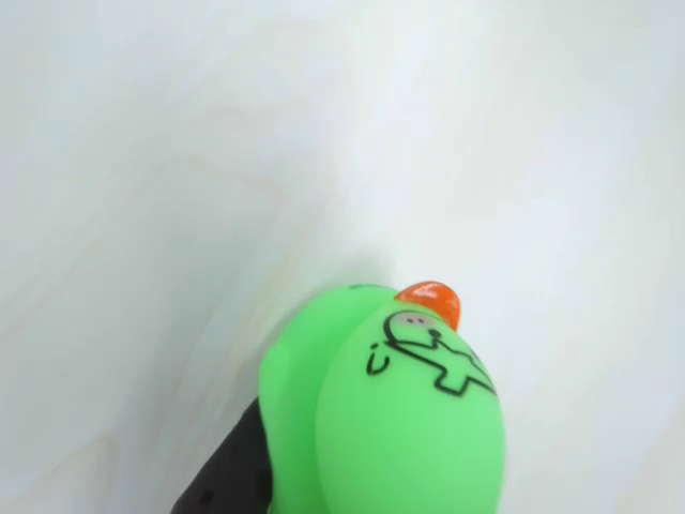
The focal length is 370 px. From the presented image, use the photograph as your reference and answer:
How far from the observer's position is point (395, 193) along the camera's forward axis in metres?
0.137

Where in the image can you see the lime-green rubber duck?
[385, 419]

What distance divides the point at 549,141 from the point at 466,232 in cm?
5.4

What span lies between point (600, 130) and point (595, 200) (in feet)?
0.101

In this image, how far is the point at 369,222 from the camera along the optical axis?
0.442ft

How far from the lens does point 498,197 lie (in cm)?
14.4

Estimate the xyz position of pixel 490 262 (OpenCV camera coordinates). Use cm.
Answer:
(6.8, -0.7, 14.2)

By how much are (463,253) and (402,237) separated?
25 millimetres

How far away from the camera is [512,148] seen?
0.483 ft

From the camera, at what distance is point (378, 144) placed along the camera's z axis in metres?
0.137

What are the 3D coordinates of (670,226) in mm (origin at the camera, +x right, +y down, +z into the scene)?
(156, -24, 160)

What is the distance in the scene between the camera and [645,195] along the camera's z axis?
0.158 meters

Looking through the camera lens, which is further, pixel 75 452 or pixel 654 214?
pixel 654 214

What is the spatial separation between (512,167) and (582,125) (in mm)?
39

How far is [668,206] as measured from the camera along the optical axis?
16.0cm

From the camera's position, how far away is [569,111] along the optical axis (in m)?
0.153
